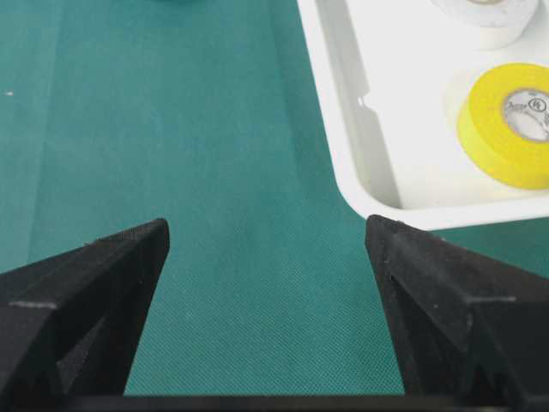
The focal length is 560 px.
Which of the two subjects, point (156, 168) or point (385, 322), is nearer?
point (385, 322)

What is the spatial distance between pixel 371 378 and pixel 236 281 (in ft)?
0.261

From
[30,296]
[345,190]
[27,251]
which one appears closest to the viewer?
[30,296]

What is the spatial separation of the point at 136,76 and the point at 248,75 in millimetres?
68

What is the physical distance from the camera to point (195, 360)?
261mm

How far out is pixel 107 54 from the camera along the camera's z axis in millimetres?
344

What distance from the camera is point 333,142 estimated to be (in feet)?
0.894

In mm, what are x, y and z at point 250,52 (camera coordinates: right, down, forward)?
(-13, -101, 348)

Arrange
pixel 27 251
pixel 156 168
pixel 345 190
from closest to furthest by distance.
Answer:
1. pixel 345 190
2. pixel 27 251
3. pixel 156 168

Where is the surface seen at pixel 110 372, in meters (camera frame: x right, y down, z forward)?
(-0.034, 0.034, 0.119)

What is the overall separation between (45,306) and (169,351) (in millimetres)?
181

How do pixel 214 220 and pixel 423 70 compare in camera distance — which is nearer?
pixel 214 220

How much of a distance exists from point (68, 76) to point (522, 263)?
0.279m

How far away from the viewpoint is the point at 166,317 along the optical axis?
27.1 cm

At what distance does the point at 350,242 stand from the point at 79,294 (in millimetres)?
206

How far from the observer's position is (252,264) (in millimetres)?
284

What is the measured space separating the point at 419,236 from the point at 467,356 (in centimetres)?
4.2

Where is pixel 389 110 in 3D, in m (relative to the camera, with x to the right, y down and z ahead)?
(0.070, -0.062, 0.329)

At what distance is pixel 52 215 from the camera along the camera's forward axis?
29.4cm

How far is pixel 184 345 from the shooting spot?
0.868 feet

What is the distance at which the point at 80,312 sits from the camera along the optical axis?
10.1 cm

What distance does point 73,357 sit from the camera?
4.71 inches

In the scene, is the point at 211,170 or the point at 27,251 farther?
the point at 211,170
